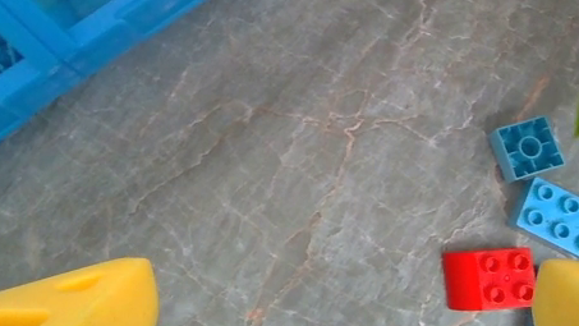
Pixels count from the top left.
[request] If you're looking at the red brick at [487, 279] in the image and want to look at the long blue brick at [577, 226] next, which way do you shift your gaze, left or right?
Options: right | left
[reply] right
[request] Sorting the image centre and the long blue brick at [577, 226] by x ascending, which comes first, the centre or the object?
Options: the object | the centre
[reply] the centre
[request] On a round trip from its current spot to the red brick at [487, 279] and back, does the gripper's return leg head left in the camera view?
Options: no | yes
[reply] yes
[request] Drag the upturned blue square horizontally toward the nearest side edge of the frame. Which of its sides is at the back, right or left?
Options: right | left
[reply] left
